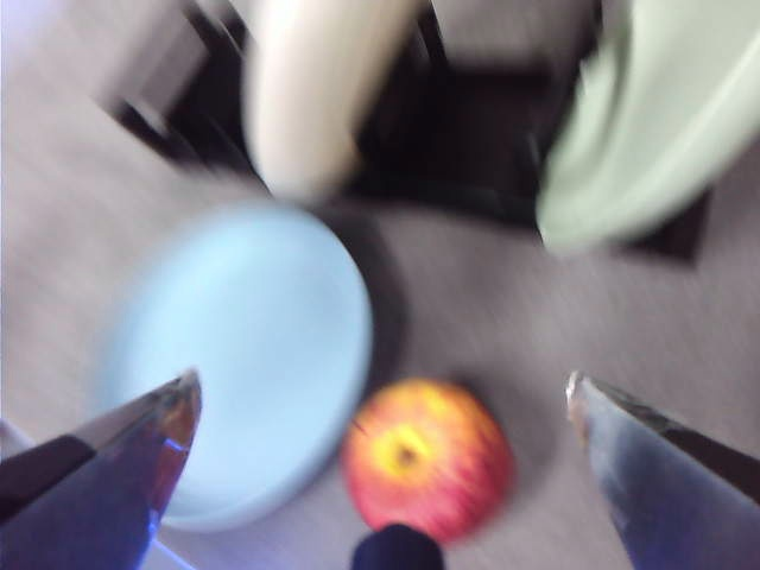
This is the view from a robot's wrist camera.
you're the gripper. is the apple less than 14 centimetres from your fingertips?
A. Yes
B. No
A
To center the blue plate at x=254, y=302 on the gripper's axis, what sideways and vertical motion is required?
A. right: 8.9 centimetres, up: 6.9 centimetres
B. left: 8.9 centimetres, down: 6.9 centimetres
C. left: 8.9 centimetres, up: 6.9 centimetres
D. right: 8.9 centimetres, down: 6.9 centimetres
B
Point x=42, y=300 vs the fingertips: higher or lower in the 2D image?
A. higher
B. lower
A
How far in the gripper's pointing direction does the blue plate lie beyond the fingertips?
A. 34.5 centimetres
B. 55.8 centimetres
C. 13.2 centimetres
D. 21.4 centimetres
D
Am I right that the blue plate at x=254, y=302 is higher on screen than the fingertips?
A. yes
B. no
A
